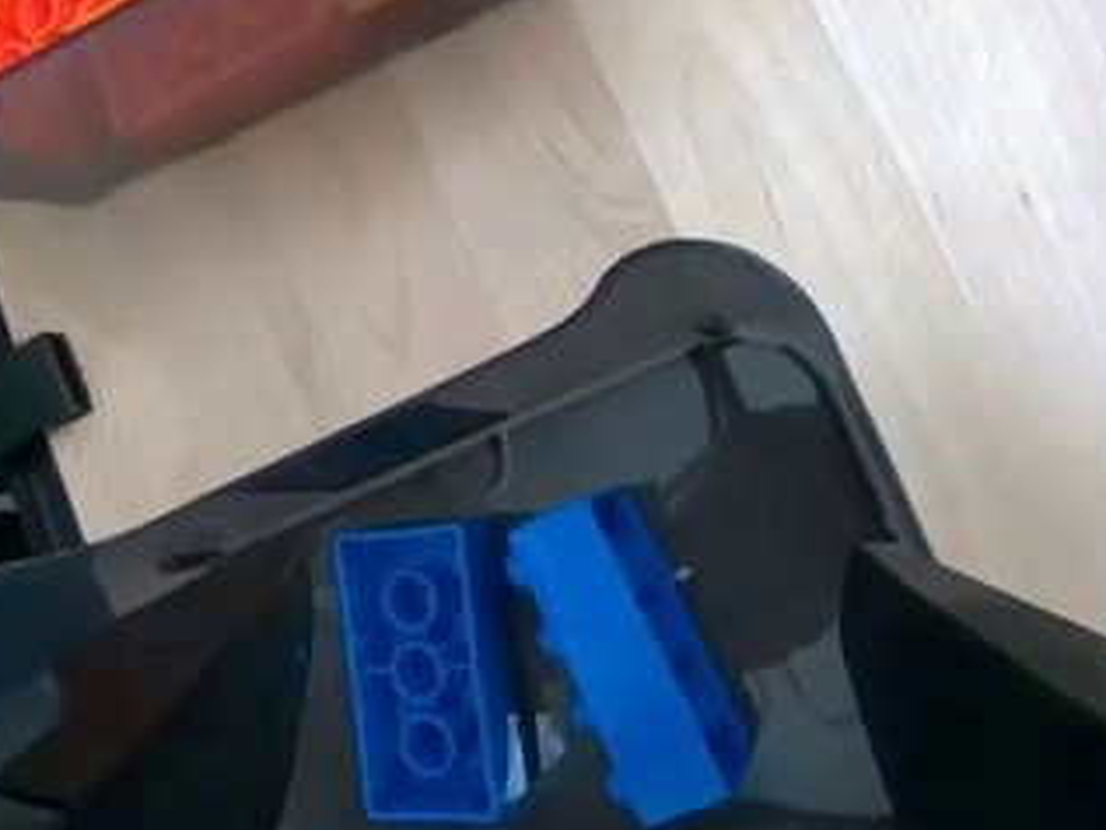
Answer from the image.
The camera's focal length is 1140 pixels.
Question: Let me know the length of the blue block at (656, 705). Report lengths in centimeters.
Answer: 6.3

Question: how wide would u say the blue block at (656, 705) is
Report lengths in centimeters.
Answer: 2.6

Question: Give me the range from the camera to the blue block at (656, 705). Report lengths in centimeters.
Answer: 22.1

